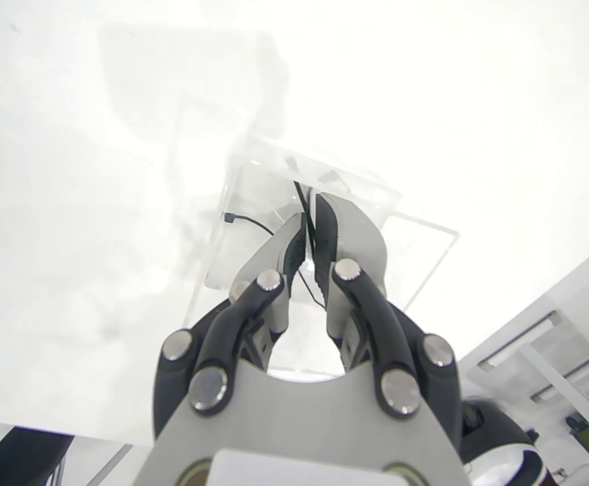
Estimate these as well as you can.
[request] which one is more distant the point at (414, 213) or the point at (513, 449)
[reply] the point at (513, 449)
[request] which one is more distant the point at (87, 262) or the point at (315, 54)
[reply] the point at (87, 262)
[request] I want to know how far the point at (232, 358) is from the camera. In cm, please.
[reply] approximately 6.9 cm
[request] How far is the point at (513, 449) located from the point at (231, 372)? In cm, please.
[reply] approximately 212.0 cm
[request] If I'm looking through this camera, how far away is the point at (111, 78)? In cm, please.
[reply] approximately 9.5 cm
